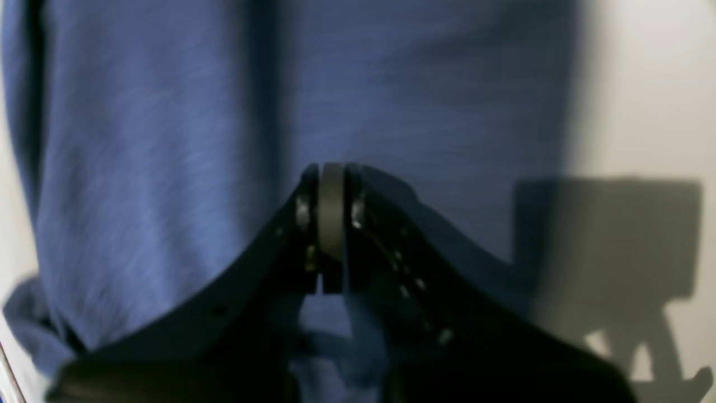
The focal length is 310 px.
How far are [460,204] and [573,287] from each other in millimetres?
48

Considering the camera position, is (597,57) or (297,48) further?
(297,48)

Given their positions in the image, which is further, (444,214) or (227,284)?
(444,214)

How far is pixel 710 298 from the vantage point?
9.3 centimetres

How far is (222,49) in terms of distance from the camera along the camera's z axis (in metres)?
0.142

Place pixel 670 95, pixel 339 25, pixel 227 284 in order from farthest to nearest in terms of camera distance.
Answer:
pixel 339 25
pixel 670 95
pixel 227 284

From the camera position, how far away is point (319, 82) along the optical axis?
0.133 metres

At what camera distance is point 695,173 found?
90 millimetres

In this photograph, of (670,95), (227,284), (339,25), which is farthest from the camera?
(339,25)

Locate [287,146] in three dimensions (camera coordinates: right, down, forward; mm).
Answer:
(-31, -25, 140)

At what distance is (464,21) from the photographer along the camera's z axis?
10.8 centimetres

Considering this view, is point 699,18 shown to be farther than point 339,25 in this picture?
No

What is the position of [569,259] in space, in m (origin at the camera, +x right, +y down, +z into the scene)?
(0.075, 0.020, 0.107)

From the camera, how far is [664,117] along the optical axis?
0.298ft

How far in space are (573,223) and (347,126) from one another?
0.093 metres

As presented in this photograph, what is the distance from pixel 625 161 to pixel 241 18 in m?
0.159

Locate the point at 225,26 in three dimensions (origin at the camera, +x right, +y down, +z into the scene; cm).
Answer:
(-6.0, -8.1, 14.0)

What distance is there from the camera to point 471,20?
10.7 centimetres

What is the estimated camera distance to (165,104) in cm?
15.2

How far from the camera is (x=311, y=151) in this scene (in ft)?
0.460

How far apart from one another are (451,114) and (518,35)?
33mm

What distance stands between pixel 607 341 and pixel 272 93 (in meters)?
0.164

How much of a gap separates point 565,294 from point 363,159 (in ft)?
0.300
